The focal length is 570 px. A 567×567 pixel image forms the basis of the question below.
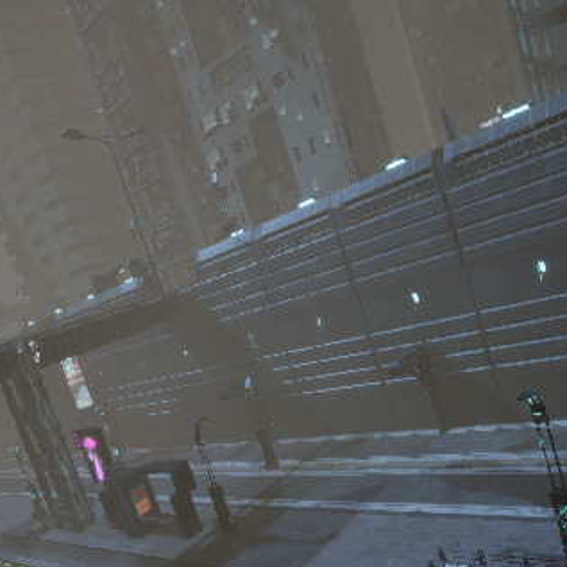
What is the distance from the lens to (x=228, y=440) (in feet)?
137

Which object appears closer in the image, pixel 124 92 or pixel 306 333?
pixel 306 333

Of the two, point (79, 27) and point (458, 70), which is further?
point (458, 70)

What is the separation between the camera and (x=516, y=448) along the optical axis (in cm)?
2679

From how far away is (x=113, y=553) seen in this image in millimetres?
27196

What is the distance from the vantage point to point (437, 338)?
31.3m

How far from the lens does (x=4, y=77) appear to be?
2800 inches

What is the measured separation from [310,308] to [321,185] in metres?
17.1

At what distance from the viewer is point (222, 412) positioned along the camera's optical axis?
41309 mm

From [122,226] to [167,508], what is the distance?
5198 cm

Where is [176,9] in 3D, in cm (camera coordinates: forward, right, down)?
(5455, -1001, -2391)

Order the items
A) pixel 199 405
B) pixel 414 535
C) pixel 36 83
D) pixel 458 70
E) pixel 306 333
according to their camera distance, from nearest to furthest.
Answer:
1. pixel 414 535
2. pixel 306 333
3. pixel 199 405
4. pixel 458 70
5. pixel 36 83

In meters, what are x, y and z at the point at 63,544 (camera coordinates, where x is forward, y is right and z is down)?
(30.32, -12.89, 15.30)

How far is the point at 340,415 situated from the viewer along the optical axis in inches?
1408

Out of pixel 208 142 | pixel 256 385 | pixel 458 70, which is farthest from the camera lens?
pixel 458 70

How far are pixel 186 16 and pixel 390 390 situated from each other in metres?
39.3

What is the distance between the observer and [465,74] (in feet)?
219

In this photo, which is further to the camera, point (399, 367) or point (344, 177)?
point (344, 177)

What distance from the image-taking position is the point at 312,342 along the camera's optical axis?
118ft

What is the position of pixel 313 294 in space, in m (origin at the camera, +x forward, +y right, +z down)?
(34.90, 1.62, 0.83)

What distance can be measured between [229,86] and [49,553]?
40608mm

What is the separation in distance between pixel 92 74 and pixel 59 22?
82.9 ft

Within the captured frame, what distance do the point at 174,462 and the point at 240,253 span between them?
16.0 metres
